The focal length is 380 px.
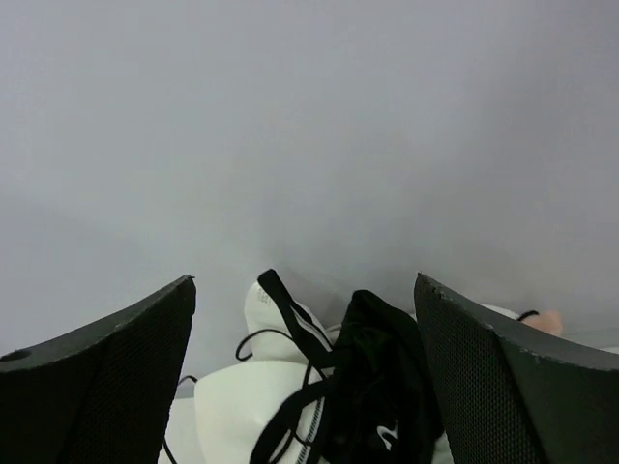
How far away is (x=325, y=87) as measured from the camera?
0.866ft

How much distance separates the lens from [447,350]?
4.50 inches

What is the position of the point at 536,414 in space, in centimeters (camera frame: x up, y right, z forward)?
(-3.4, 4.3, 7.1)

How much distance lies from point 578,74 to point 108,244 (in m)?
0.40

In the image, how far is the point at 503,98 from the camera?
264 mm

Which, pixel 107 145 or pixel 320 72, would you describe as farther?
pixel 107 145

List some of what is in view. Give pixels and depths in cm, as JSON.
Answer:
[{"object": "black bra", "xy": [375, 387], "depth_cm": 31.3}]

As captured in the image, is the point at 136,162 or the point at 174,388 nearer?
the point at 174,388

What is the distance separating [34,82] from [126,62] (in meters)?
0.07

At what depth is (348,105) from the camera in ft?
0.89

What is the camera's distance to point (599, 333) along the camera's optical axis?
42.1 centimetres

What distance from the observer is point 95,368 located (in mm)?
80

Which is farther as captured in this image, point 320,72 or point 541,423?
point 320,72

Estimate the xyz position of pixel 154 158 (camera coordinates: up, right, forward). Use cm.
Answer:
(6.0, -12.4, 30.3)

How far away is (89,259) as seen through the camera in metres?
0.37

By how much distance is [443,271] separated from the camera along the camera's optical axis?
0.37m

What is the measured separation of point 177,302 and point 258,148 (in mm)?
188

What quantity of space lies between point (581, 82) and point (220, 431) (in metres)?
0.41
